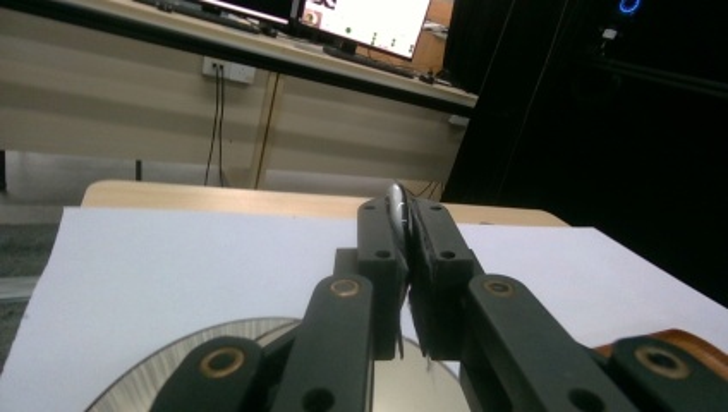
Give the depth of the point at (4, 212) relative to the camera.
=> It's about 4.1 ft away.
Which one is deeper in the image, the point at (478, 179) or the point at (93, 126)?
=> Probably the point at (478, 179).
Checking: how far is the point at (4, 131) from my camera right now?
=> Looks like 3.5 ft.
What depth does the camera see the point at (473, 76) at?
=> 6.3 ft or so.
